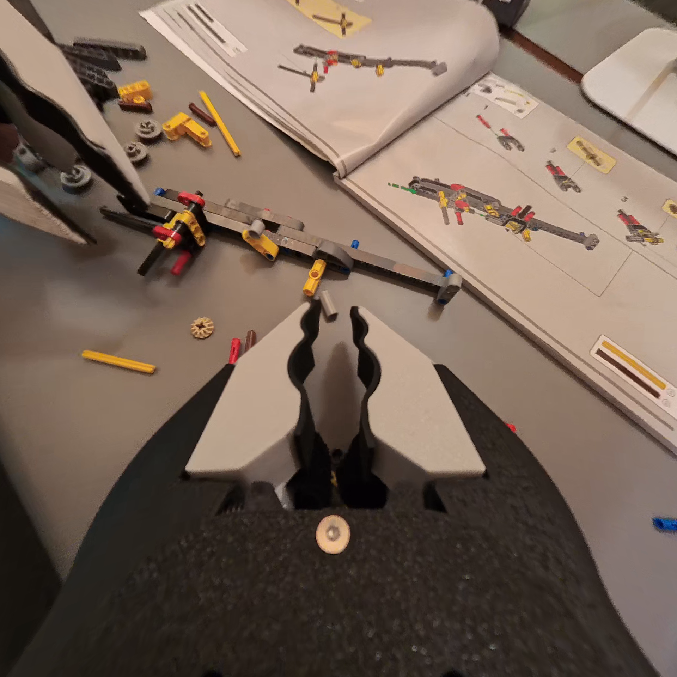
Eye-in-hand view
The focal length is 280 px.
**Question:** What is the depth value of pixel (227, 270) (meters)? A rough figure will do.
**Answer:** 0.18 m.

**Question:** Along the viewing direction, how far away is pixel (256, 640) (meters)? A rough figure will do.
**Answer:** 0.04 m from the camera.

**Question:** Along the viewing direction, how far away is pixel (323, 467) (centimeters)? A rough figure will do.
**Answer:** About 15 cm.

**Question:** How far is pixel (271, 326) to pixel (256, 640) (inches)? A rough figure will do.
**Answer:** Best guess: 6 in.

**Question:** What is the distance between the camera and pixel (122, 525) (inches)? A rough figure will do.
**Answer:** Looks like 2 in.

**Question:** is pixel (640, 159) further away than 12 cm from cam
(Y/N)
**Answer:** Y

